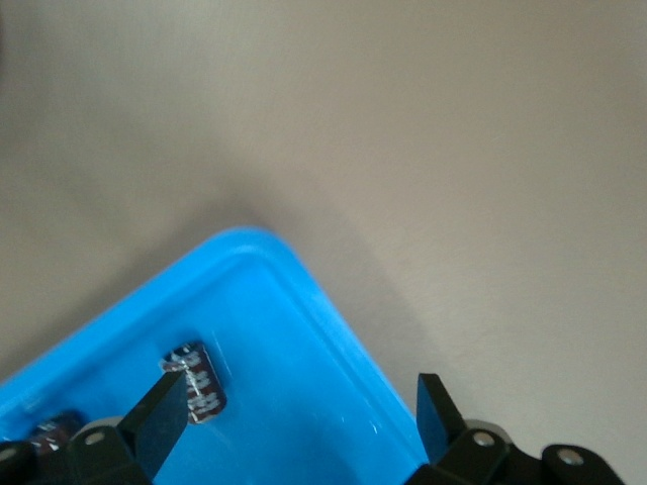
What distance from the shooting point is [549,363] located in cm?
30.9

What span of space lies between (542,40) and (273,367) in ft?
0.97

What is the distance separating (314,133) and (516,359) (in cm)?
23.0

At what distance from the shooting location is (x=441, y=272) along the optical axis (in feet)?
0.94

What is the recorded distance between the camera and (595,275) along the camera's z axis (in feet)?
0.99

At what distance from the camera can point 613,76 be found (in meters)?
0.28

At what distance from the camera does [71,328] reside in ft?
0.86

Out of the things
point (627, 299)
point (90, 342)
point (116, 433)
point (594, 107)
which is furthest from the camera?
point (627, 299)

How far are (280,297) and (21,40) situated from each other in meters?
0.22

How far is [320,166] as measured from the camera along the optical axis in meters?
0.26

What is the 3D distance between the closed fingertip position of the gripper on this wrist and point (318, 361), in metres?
0.12

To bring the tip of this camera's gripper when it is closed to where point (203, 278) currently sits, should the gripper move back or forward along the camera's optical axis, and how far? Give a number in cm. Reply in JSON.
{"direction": "forward", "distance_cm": 8.6}

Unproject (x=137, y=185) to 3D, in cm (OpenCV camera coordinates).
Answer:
(-12.3, -4.0, 25.3)

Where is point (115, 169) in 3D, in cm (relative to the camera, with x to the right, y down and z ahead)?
(-13.6, -5.0, 25.0)

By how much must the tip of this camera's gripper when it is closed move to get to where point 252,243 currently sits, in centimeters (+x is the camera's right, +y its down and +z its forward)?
(-3.5, -6.5, 7.2)

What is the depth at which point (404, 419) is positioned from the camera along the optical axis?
0.898ft

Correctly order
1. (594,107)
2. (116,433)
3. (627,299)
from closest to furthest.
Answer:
(116,433) → (594,107) → (627,299)

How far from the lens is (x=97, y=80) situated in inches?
9.46

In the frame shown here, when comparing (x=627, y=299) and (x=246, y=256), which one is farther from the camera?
(x=627, y=299)

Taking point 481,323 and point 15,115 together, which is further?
point 481,323

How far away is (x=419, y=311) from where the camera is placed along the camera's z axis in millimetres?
289

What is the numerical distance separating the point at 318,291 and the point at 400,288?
0.07 metres

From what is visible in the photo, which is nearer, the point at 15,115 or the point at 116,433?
the point at 116,433

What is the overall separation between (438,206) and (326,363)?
5.49 inches

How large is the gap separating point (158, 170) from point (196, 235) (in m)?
0.05

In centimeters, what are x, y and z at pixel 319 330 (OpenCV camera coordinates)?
(-0.5, 6.0, 28.1)

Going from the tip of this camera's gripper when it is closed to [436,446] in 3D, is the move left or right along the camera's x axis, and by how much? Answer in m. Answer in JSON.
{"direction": "right", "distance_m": 0.045}
